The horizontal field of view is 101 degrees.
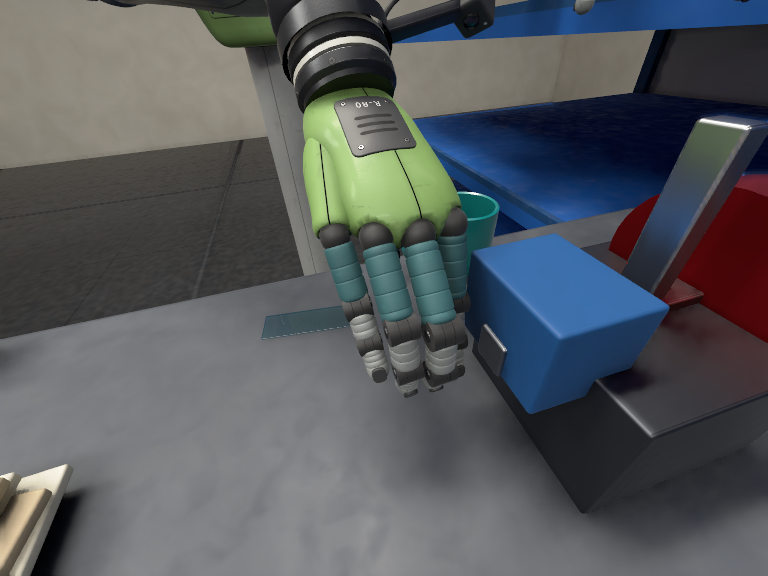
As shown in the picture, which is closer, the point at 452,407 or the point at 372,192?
the point at 372,192

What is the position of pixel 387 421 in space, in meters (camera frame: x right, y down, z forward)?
(0.003, 0.099, 0.236)

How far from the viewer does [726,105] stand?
1461mm

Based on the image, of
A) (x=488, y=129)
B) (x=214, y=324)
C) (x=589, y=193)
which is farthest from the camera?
(x=488, y=129)

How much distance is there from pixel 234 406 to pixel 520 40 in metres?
6.605

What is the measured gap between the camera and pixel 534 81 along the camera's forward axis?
5.422 meters

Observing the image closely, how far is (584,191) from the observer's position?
0.789m

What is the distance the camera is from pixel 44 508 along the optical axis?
18.1cm

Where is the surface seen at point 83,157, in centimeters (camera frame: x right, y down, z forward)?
(-409.2, -177.7, 430.6)

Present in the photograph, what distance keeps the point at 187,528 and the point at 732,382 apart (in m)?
0.299

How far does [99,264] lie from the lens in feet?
6.675

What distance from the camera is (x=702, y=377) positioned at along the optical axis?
5.85 inches

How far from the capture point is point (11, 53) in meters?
3.590

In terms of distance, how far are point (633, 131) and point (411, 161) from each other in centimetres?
150.0

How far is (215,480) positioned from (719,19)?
25.69 inches

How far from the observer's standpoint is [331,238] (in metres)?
0.148

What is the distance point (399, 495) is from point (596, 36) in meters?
6.680

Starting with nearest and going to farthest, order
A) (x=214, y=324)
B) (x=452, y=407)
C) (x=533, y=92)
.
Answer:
(x=452, y=407), (x=214, y=324), (x=533, y=92)

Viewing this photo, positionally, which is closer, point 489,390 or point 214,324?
point 489,390

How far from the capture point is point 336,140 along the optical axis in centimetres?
16.0

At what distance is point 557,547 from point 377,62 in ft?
0.910

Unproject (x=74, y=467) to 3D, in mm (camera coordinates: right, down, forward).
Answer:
(-217, 126, 222)

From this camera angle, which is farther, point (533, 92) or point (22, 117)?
point (533, 92)
